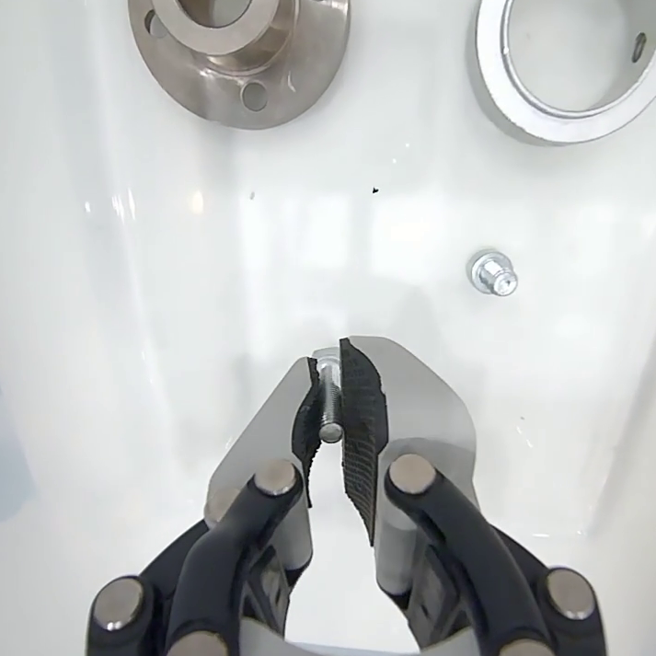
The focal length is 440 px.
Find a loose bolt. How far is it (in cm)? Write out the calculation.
Location: (493, 277)
Endpoints: (470, 268), (517, 277)
Size in pixels = sqrt((517 - 470)^2 + (277 - 268)^2) = 48 px
True size: about 1.5 cm
Depth = focal length * true size / size in pixels = 440 * 1.5 / 48 = 13.8 cm
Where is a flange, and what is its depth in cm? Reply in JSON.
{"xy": [261, 82], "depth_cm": 11.4}
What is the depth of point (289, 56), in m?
0.110
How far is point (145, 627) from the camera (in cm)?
6.6
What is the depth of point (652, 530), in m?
0.181
